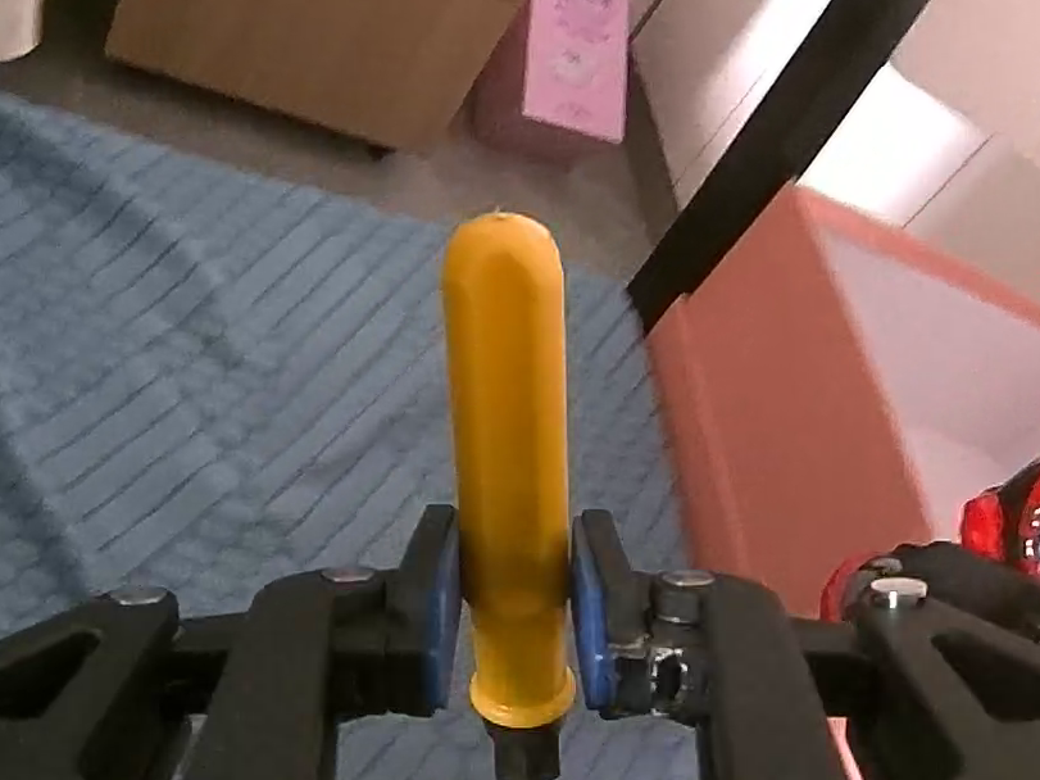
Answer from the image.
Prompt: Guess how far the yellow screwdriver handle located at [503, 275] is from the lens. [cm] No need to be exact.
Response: Around 12 cm

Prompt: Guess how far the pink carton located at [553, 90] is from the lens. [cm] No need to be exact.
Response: Around 123 cm

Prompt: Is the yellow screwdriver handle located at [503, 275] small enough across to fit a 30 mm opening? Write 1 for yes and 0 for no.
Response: 1

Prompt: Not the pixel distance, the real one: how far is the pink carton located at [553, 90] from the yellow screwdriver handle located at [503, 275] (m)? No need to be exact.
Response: Around 1.15 m

